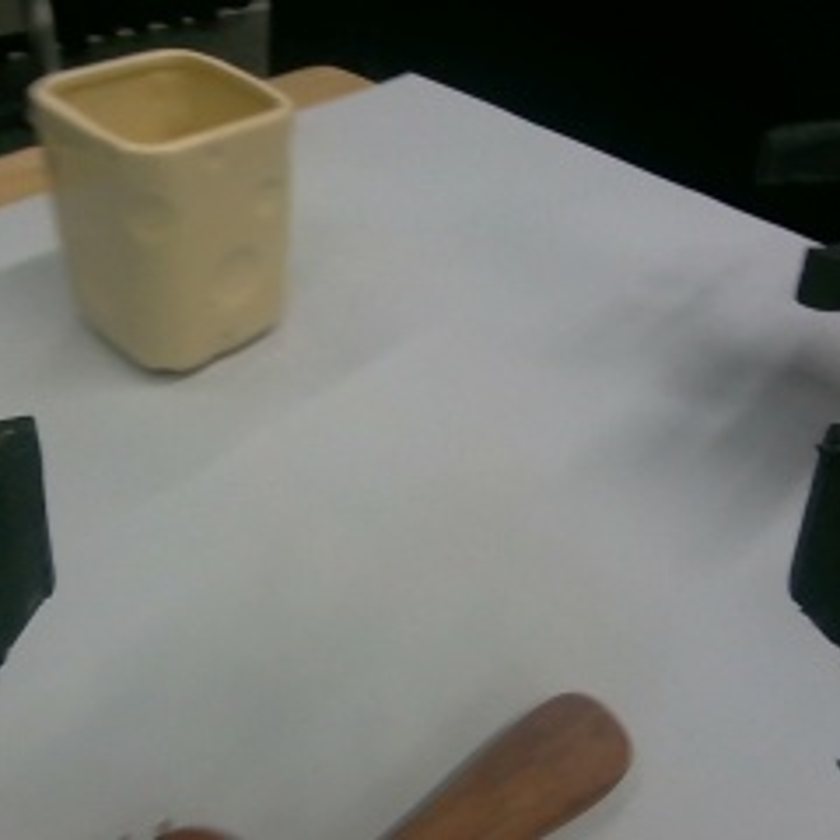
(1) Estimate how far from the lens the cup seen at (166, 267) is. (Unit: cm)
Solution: 30.0 cm.
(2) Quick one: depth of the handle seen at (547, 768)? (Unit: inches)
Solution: 8.5 in.
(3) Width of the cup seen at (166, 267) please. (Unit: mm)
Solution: 98 mm.
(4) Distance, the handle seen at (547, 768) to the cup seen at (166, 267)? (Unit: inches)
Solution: 8.7 in.
